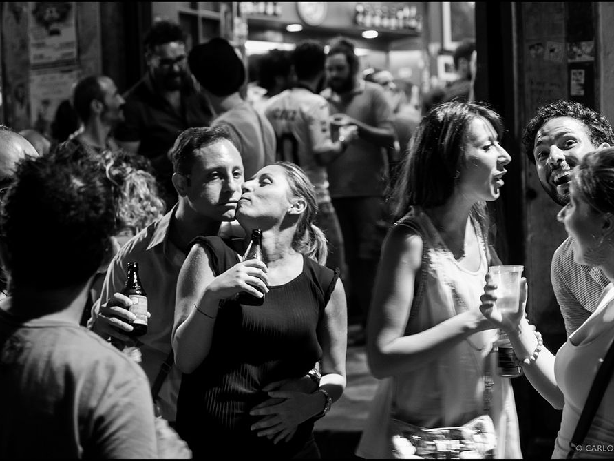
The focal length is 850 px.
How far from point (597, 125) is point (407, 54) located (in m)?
15.1

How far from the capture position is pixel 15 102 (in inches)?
284

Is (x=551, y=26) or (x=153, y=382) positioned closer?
(x=153, y=382)

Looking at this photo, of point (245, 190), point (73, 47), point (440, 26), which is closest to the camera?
point (245, 190)

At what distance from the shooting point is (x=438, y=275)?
2.54 metres

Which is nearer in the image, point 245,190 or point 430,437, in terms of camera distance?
point 430,437

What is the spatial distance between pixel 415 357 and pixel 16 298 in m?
1.15

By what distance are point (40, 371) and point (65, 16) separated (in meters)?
5.57

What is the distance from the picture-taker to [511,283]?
241cm

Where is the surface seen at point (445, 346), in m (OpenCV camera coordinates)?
(0.40, 0.33, 2.46)

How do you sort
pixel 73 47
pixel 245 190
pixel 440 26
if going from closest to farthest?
pixel 245 190
pixel 73 47
pixel 440 26

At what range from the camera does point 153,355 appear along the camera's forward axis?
3224 millimetres

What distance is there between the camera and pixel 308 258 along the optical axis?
9.76 ft

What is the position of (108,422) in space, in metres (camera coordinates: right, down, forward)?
(-0.40, 0.38, 1.71)

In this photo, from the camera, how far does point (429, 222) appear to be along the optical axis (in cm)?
262

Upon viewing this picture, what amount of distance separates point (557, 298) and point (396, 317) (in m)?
0.63

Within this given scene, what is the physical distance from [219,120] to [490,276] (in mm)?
2735

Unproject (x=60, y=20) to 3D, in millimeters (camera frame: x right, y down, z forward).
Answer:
(-1947, -1661, 6775)

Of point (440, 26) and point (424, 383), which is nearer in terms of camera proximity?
point (424, 383)

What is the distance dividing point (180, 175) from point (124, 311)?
0.75 meters

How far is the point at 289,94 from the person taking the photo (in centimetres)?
636

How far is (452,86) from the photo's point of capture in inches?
294

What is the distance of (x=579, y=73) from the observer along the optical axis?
4546 mm
